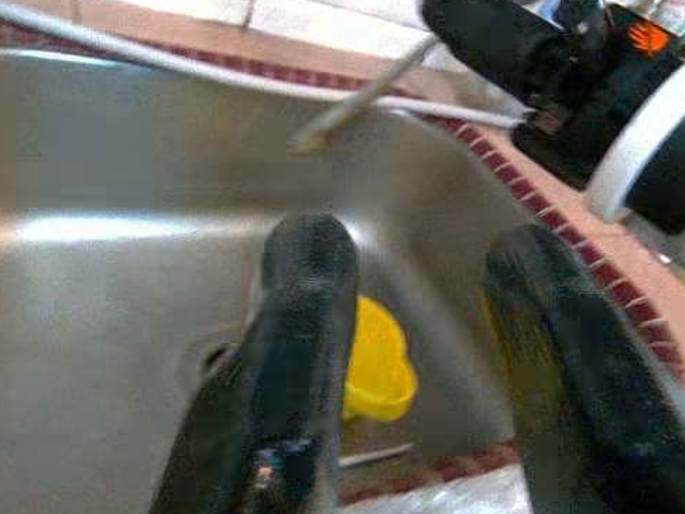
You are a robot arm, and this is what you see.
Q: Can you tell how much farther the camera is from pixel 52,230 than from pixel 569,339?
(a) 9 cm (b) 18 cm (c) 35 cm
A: c
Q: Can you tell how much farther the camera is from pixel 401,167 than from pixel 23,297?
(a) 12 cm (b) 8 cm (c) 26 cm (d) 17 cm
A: a
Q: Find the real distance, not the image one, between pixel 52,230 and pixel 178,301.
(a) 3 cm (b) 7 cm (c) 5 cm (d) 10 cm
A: d
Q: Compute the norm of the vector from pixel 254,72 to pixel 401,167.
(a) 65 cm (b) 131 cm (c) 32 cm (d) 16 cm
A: d
